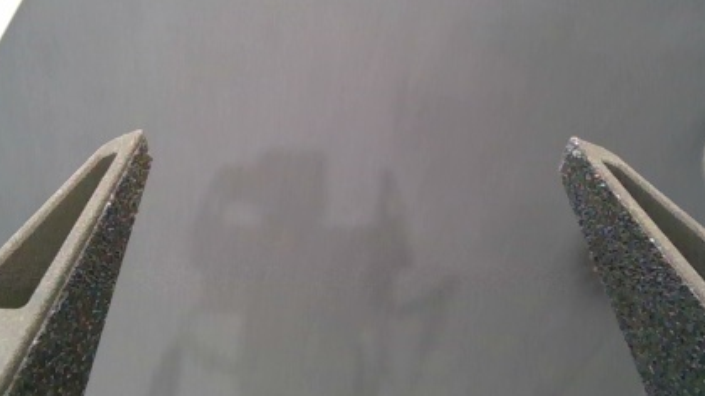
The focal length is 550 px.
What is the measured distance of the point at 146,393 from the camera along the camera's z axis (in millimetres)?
269

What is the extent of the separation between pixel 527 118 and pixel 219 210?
0.211 metres

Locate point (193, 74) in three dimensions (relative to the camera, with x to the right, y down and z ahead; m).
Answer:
(-0.101, -0.079, 0.337)

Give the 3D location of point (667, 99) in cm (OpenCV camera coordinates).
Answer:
(22.1, -7.0, 39.6)

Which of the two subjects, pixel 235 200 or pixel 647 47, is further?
pixel 647 47

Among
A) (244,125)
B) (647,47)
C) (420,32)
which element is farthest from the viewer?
(647,47)

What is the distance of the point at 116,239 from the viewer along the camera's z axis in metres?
0.102

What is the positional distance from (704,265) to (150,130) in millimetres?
291

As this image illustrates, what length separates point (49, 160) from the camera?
0.983 ft

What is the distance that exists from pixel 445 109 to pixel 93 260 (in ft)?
0.981

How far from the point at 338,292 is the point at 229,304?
2.35 inches

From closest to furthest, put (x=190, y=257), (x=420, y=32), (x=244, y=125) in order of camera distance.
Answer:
1. (x=190, y=257)
2. (x=244, y=125)
3. (x=420, y=32)

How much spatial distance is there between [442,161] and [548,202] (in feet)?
0.228

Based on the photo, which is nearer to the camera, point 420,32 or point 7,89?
point 7,89

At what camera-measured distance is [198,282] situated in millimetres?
293

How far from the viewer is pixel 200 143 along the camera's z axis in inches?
12.65

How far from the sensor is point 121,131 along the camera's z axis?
0.314 m

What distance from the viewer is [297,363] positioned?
0.288m

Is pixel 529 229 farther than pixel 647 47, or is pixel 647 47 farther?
pixel 647 47

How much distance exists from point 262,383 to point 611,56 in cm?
33.0

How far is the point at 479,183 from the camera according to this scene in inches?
13.57

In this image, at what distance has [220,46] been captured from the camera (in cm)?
34.9

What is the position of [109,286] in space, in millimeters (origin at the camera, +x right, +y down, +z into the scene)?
(-46, 17, 100)
